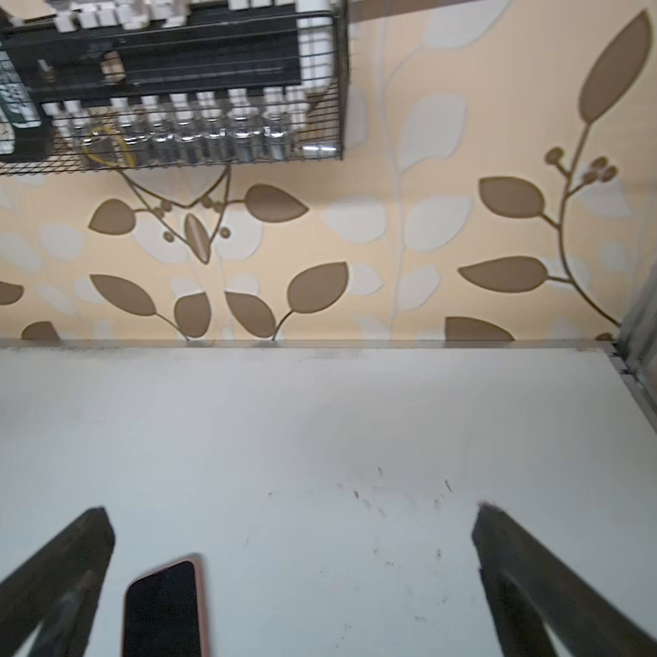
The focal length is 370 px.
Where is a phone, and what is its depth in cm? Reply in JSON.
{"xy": [163, 630], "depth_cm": 34.1}
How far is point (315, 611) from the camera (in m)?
0.33
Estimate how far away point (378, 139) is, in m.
0.43
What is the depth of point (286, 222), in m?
0.50
